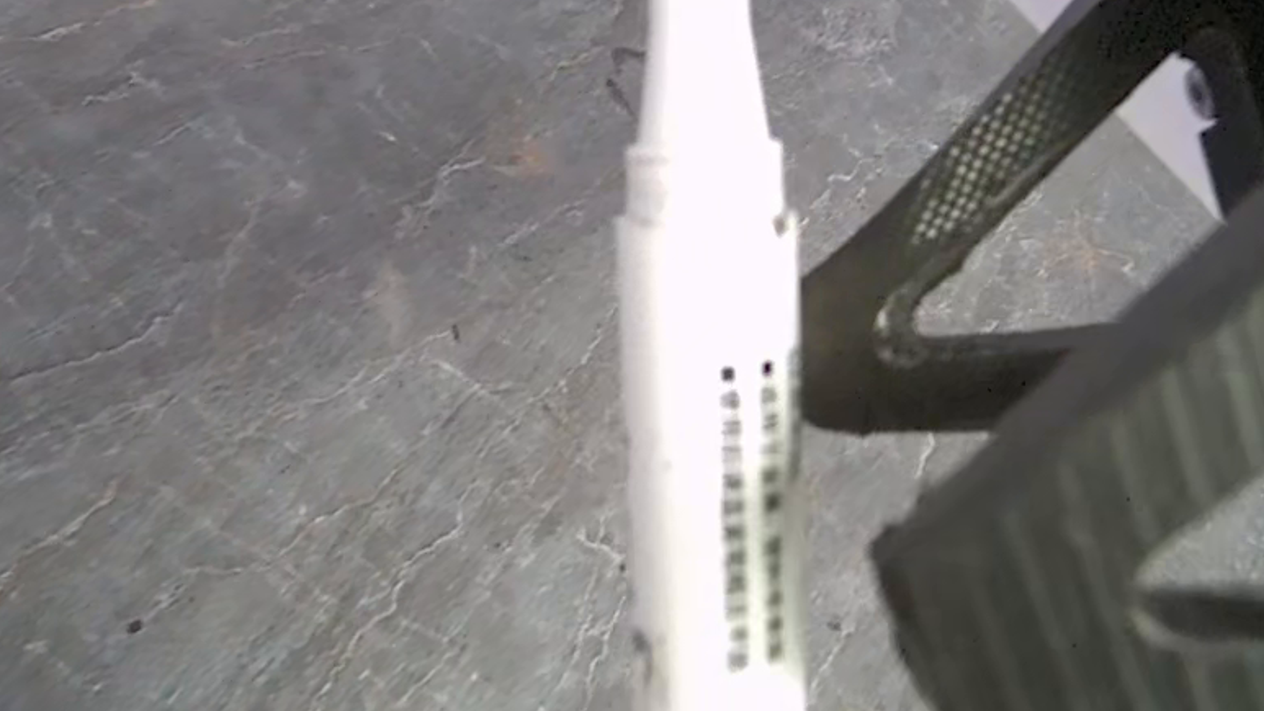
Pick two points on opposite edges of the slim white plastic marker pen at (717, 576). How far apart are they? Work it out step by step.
Real span ≈ 1.3 cm
Edge pixels: (629, 579), (801, 575)
Span in pixels = √((801 − 629)² + (579 − 575)²) = 172 px
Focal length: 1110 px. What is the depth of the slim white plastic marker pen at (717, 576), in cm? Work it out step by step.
Distance = focal length × real span / span in pixels = 1110 × 1.3 / 172 = 8.4 cm
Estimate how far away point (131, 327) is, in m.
0.306
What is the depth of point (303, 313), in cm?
32.8
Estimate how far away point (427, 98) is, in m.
0.391
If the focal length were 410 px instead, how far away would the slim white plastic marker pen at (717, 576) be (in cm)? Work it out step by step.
Distance = focal length × real span / span in pixels = 410 × 1.3 / 172 = 3.1 cm
